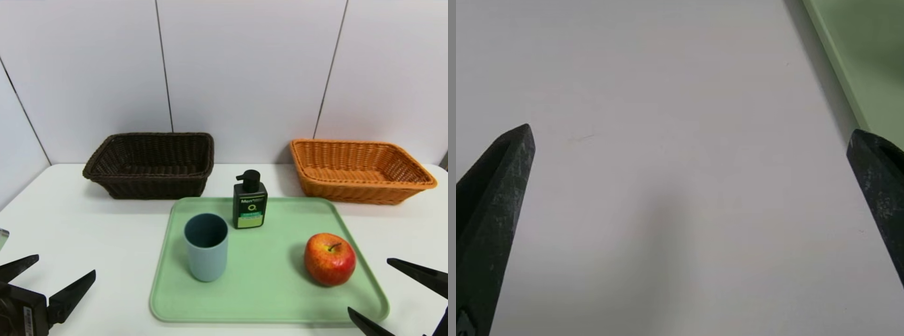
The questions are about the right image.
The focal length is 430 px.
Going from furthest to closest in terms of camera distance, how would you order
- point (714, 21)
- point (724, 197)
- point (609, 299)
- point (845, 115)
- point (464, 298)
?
point (714, 21) > point (845, 115) > point (724, 197) > point (609, 299) > point (464, 298)

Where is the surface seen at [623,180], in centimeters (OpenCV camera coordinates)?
(-3.0, 0.7, 22.5)

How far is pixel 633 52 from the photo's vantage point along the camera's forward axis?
0.259 meters

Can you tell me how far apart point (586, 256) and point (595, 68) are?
0.113 m

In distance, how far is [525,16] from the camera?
26.7 centimetres

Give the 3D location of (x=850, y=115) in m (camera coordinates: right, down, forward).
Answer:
(0.097, -0.030, 0.248)

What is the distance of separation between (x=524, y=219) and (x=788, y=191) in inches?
5.41

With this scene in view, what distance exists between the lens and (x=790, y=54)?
26.3 centimetres

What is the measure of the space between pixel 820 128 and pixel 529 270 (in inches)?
6.81

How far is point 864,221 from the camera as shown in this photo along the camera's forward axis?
0.223 m

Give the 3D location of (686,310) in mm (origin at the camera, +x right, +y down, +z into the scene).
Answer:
(2, 67, 202)

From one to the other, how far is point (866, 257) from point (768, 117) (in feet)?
0.292

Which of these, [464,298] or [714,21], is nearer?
[464,298]

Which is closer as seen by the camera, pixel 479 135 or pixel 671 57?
pixel 479 135

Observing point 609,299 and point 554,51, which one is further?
point 554,51

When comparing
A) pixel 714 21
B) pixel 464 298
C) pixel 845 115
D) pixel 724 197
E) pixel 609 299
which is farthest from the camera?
pixel 714 21

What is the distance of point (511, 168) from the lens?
0.103m

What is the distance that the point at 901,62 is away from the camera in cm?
26.1

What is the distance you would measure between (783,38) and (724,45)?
1.47 inches

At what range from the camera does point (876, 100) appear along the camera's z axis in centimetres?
24.9

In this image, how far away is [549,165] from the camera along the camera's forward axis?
0.744 ft

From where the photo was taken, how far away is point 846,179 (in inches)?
9.11

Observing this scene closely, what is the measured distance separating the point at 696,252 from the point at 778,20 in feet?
0.525
